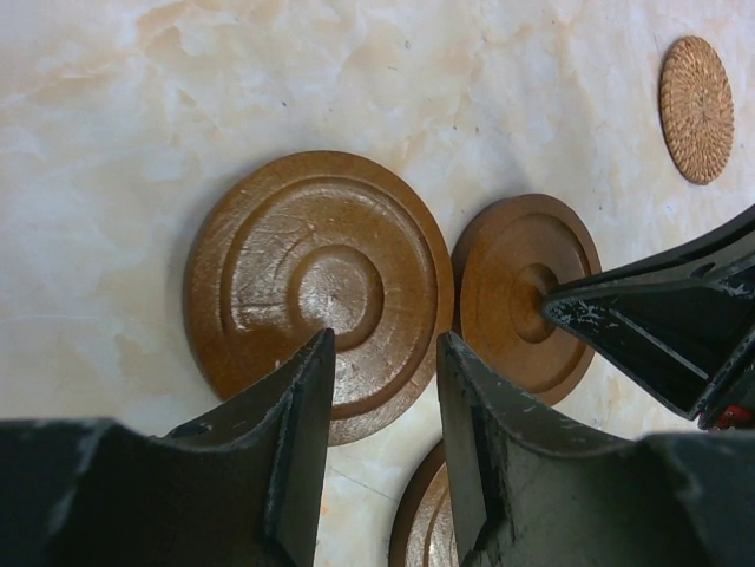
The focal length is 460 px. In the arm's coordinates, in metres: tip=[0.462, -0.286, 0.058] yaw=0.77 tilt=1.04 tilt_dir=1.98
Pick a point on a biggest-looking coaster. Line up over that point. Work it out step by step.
Biggest-looking coaster: at (317, 289)
Going straight down, the gripper lands at: (345, 339)
Offset right in the picture ≈ -0.012 m
Offset up in the picture ≈ 0.019 m
Picture right, in the arm's axes = (cos(yaw), sin(yaw)) = (cos(0.77), sin(0.77)) = (0.718, 0.696)
Picture up, in the arm's axes = (-sin(yaw), cos(yaw)) = (-0.696, 0.718)
Move = offset right * picture right + offset up * picture up = -0.012 * (0.718, 0.696) + 0.019 * (-0.696, 0.718) = (-0.022, 0.005) m
New position = tip + move = (0.462, -0.286) + (-0.022, 0.005) = (0.440, -0.281) m
Length of the move = sqrt((-0.022)^2 + 0.005^2) = 0.023 m
Lined up before moving (within 0.02 m)? 0.023 >= 0.02, so no
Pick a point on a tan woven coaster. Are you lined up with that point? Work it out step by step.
Tan woven coaster: at (696, 109)
Going straight down, the gripper lands at: (345, 339)
Offset right in the picture ≈ 0.285 m
Offset up in the picture ≈ 0.159 m
Picture right, in the arm's axes = (cos(yaw), sin(yaw)) = (cos(0.77), sin(0.77)) = (0.718, 0.696)
Picture up, in the arm's axes = (-sin(yaw), cos(yaw)) = (-0.696, 0.718)
Move = offset right * picture right + offset up * picture up = 0.285 * (0.718, 0.696) + 0.159 * (-0.696, 0.718) = (0.094, 0.313) m
New position = tip + move = (0.462, -0.286) + (0.094, 0.313) = (0.556, 0.027) m
Length of the move = sqrt(0.094^2 + 0.313^2) = 0.327 m
Lined up (within 0.02 m)? 0.327 >= 0.02, so no
